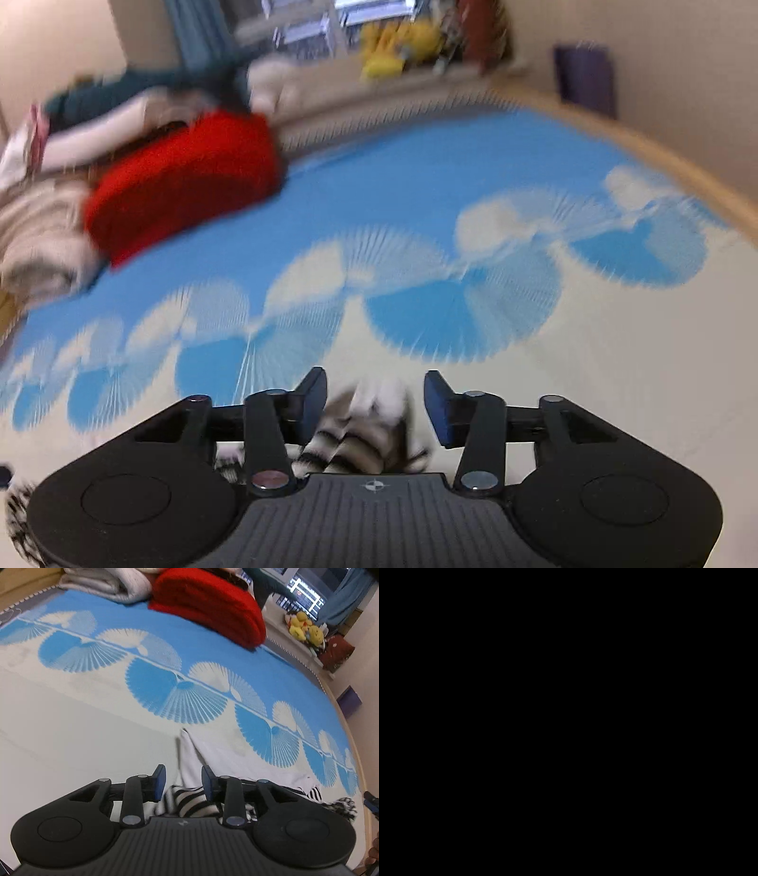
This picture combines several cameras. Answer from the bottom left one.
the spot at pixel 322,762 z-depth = 0.491 m.
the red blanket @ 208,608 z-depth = 0.611 m.
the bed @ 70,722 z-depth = 0.254 m.
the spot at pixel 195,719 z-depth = 0.363 m.
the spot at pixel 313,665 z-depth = 1.136 m.
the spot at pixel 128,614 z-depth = 0.543 m.
